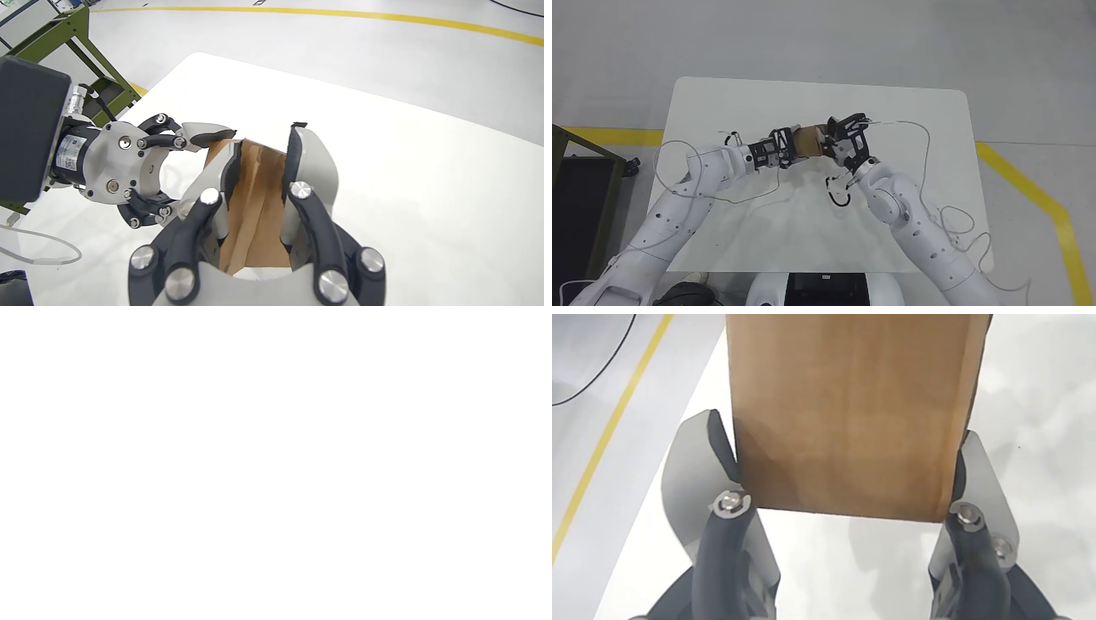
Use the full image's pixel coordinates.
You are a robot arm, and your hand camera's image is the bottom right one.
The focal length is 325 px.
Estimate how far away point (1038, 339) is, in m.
0.220
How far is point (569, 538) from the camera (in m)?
1.444
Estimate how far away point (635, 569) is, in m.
0.278
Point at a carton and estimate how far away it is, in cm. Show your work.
Position in the image: (854, 392)
Opposite edges: (728, 344), (979, 365)
Span in the image = sqrt((979 - 728)^2 + (365 - 344)^2) = 252 px
Physical span: about 8.0 cm
Depth = focal length * physical span / span in the image = 325 * 8.0 / 252 = 10.3 cm
